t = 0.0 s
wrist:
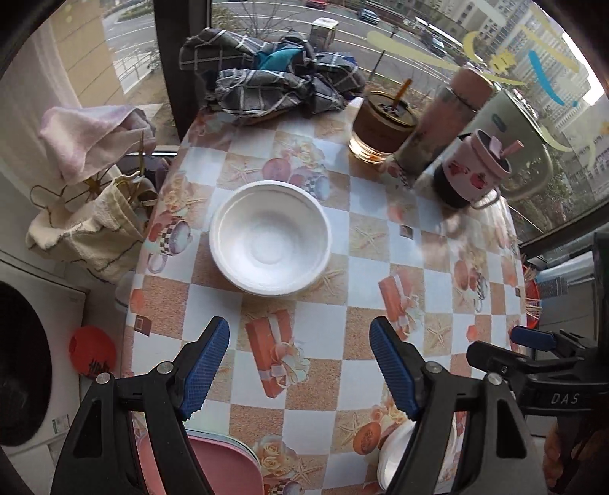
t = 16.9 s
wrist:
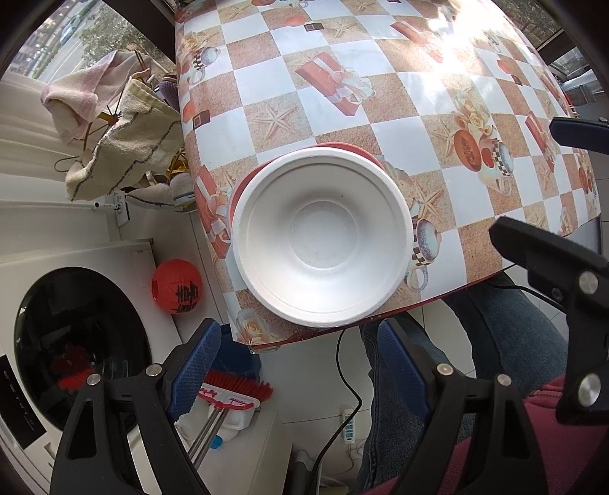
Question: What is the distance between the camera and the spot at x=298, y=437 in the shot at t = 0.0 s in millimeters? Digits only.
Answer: 215

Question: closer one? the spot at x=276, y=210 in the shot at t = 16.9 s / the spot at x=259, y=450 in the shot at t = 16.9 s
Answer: spot at x=276, y=210 in the shot at t = 16.9 s

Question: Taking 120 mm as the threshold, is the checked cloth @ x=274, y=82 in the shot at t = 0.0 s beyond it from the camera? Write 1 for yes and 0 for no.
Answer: 1

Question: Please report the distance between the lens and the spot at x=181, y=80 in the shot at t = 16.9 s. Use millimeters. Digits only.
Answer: 219

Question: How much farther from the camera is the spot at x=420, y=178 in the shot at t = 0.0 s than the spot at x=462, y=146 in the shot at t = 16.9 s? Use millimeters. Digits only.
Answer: 169

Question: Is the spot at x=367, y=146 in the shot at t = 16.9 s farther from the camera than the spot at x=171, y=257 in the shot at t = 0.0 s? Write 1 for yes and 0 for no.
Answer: 0

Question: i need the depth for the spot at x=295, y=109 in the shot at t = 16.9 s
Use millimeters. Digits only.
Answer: 211

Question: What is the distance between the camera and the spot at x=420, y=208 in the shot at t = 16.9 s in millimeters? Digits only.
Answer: 210

